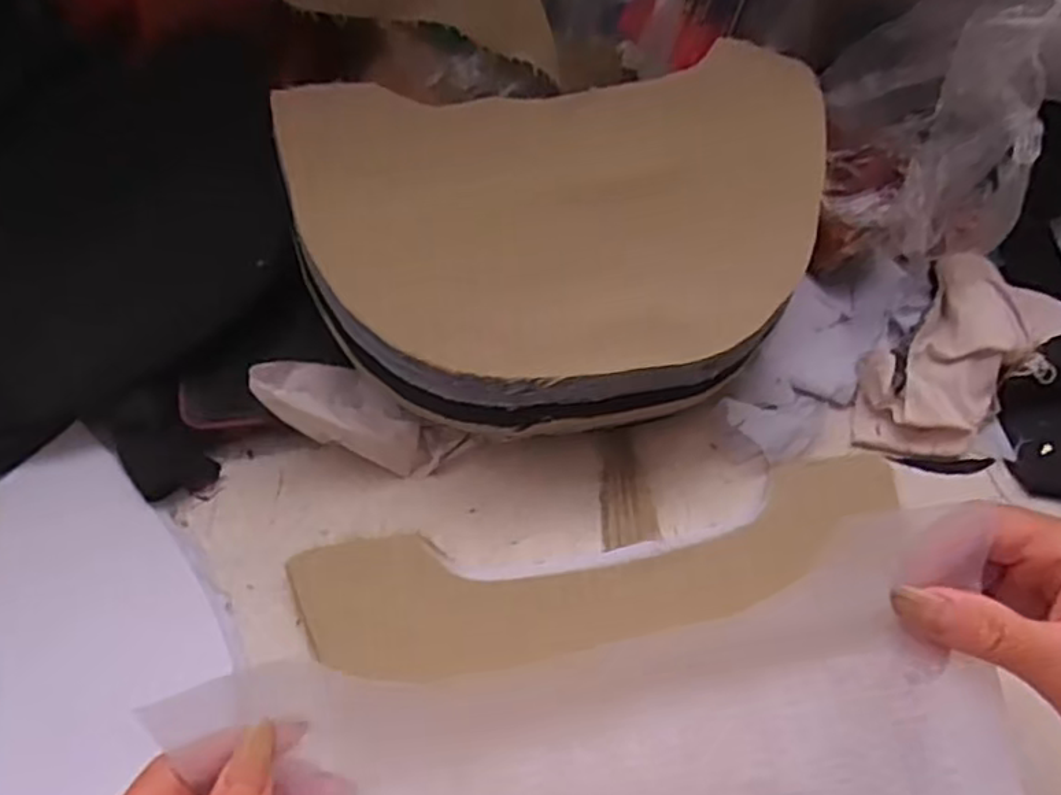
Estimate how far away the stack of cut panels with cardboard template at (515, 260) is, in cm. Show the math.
Endpoints: (286, 182), (825, 182)
Real size ≈ 27.0 cm
Size in the image = 825 − 286 = 539 px
Focal length ≈ 830 px
Depth = focal length × real size ÷ size in the image = 830 × 27.0 ÷ 539 = 41.6 cm
